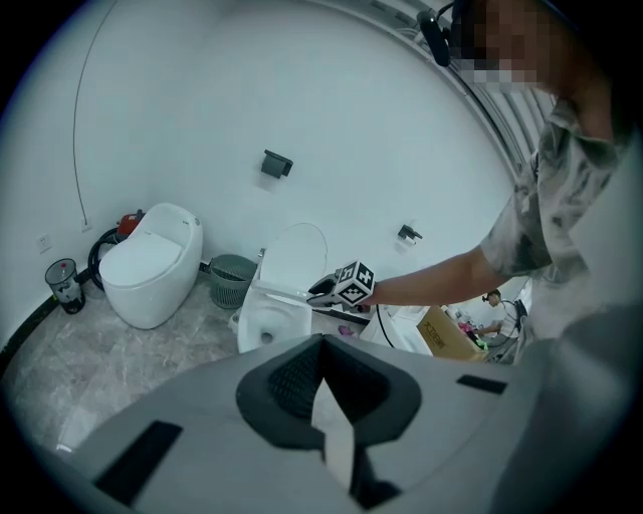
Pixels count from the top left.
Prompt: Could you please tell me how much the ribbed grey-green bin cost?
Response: Sorry, I can't tell its price.

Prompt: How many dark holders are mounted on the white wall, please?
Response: Two dark holders.

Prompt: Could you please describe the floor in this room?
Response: The floor is grey with a marble-like pattern.

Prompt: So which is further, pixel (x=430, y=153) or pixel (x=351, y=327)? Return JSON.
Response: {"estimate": "pixel (x=351, y=327)"}

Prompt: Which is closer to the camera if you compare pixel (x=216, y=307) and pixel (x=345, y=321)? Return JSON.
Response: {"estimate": "pixel (x=216, y=307)"}

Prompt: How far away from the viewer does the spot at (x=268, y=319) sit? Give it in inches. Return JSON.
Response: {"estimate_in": 33.9}

